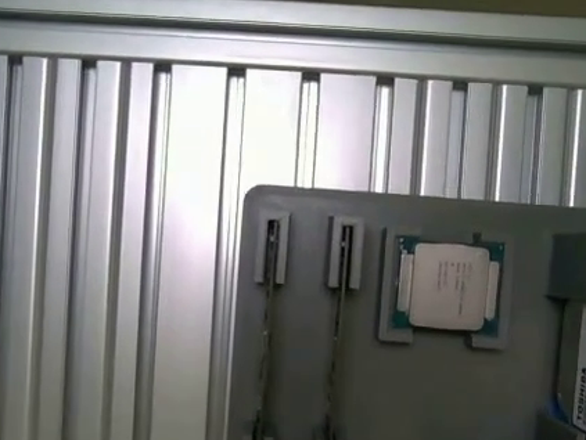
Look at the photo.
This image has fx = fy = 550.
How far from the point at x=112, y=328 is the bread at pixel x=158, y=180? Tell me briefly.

I can't find the bread in this picture.

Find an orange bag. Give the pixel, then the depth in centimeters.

I can't see the orange bag here.

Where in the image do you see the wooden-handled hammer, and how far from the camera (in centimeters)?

I can't spot any wooden-handled hammer.

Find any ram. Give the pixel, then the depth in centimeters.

x=334, y=343, 28.1 cm

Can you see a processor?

Yes

